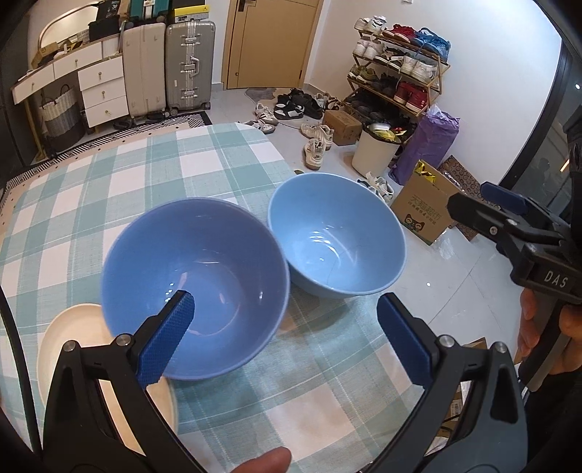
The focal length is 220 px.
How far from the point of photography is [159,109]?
1604mm

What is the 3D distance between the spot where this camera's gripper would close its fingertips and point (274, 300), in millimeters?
103

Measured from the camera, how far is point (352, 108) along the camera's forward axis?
6.278 ft

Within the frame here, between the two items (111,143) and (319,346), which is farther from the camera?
(111,143)

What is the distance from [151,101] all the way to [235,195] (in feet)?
6.100

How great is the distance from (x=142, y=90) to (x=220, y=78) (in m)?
1.138

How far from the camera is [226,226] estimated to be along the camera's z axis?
281 millimetres

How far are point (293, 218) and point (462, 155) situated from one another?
1.801 metres

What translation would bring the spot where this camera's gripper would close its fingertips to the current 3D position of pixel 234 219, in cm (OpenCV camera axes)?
(-6.3, -4.6, 14.5)

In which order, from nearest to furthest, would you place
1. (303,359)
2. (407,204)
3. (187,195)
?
(303,359) < (187,195) < (407,204)

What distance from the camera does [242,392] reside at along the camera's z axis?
226 millimetres

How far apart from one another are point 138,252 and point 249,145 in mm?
424

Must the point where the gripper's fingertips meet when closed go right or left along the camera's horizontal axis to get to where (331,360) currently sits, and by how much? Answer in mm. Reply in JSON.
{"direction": "right", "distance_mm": 66}

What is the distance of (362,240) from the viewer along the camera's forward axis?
0.357 meters

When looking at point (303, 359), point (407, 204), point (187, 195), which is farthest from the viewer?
point (407, 204)

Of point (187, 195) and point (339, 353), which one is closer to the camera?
point (339, 353)

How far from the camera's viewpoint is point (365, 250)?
1.140 feet

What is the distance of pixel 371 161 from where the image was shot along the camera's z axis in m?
1.480

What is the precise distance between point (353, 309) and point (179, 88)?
6.936ft

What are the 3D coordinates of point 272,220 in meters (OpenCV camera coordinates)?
(-0.016, -0.010, 0.292)

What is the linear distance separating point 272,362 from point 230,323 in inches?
3.12

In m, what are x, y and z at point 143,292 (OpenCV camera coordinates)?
(-0.174, 0.080, 0.229)

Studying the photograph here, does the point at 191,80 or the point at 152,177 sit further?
the point at 191,80

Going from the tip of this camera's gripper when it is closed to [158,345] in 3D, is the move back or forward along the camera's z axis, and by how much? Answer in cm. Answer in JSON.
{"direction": "back", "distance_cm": 5.7}

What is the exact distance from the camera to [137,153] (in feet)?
1.567

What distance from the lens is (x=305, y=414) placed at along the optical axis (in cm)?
21.5

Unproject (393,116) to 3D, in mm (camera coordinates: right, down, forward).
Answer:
(992, -1010, 1678)
